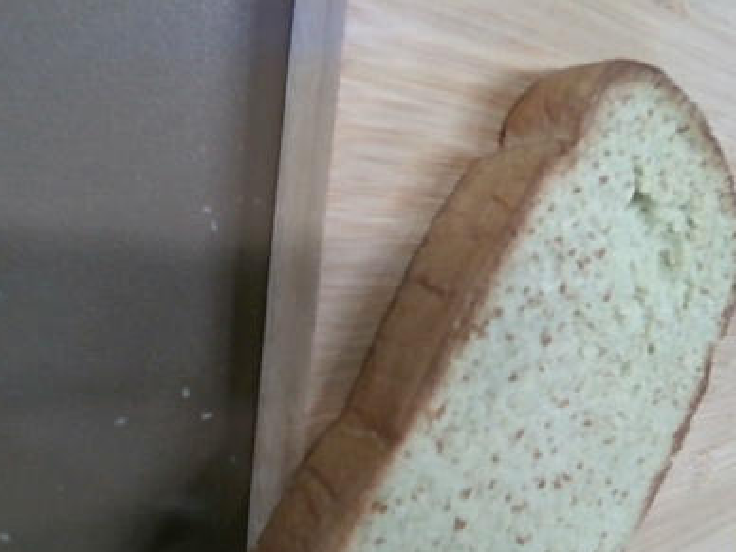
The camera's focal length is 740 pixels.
Query: Report the depth value at the spot at pixel 302,551.
Result: 13.3cm
Query: Given the spot at pixel 387,446 and the slice at 552,403, return the one farther from the camera.
Result: the slice at 552,403
Query: Can you tell me which is farther away, the spot at pixel 101,461 or the spot at pixel 571,105?
Result: the spot at pixel 571,105
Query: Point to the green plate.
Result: not in view
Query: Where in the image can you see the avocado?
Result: not visible
